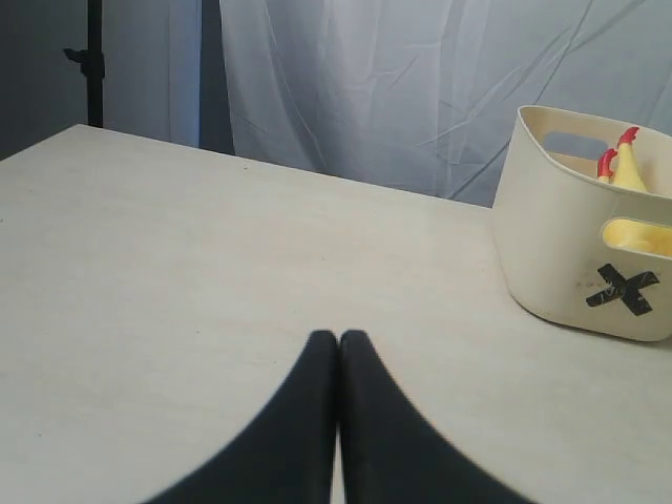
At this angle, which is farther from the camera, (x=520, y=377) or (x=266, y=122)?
(x=266, y=122)

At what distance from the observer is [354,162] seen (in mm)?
887

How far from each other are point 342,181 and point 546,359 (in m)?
0.353

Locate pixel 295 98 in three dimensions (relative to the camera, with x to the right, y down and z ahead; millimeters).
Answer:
(-68, -227, 899)

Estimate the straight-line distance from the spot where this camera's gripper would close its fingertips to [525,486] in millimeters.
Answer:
267

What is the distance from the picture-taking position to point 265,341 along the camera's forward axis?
1.305 feet

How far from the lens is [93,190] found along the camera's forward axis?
1.836 feet

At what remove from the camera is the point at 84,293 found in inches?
16.30

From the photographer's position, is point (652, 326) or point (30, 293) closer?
point (30, 293)

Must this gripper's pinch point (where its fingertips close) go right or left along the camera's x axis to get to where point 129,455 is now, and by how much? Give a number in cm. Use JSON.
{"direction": "left", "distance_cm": 11.9}

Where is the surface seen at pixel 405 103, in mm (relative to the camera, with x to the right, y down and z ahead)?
(111, -195, 804)

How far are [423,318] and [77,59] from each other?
640 mm

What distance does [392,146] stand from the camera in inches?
33.25

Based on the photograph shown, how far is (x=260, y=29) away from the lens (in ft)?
2.814

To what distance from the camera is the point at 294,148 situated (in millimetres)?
967

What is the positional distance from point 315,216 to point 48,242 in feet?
0.874

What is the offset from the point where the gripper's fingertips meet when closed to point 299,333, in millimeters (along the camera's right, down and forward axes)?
(-29, 52, 293)

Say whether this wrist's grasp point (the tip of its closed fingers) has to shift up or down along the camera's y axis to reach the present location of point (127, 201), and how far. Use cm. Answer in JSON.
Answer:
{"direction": "up", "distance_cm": 6.1}

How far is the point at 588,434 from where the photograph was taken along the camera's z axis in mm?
370

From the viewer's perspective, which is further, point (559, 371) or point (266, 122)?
point (266, 122)

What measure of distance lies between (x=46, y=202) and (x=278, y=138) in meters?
0.501

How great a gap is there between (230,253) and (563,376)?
12.18 inches

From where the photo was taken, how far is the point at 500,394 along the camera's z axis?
391mm

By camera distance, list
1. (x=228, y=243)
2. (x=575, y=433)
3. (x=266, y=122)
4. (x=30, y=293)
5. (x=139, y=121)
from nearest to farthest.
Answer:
(x=575, y=433)
(x=30, y=293)
(x=228, y=243)
(x=266, y=122)
(x=139, y=121)

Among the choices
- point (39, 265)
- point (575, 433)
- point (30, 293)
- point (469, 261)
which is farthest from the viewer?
point (469, 261)

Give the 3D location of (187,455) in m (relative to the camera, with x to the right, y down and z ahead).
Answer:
(-0.086, 0.132, 0.305)

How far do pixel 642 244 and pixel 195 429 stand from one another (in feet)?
1.244
